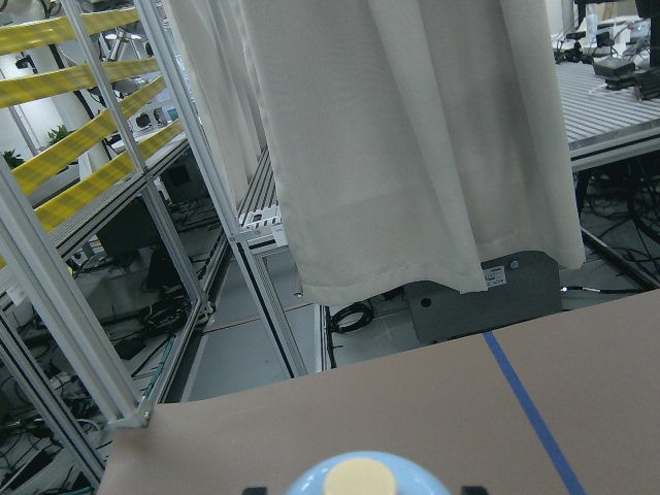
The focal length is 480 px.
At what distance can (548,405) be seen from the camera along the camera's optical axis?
0.401 meters

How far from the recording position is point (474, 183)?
103.9 centimetres

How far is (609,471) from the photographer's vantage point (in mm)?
336

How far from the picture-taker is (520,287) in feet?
4.611

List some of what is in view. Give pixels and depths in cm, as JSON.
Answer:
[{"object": "bell", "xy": [356, 479], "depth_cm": 17.8}]

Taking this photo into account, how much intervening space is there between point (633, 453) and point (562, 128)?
2.328 feet

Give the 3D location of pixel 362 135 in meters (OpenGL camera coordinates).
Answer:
(0.068, 0.239, -1.003)

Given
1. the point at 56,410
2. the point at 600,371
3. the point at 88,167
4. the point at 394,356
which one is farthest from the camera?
the point at 88,167

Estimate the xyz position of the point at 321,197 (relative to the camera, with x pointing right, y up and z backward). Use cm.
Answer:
(-1.9, 11.3, -103.5)

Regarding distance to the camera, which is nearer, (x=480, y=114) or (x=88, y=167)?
(x=480, y=114)

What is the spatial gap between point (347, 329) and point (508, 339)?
1385 mm

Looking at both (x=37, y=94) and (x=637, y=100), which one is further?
(x=37, y=94)

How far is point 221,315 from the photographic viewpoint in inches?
97.19

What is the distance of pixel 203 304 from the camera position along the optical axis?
2.490m

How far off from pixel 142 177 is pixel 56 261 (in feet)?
6.003

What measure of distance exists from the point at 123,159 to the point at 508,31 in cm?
173.0

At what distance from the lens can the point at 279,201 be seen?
104.9cm

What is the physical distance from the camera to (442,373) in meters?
0.467
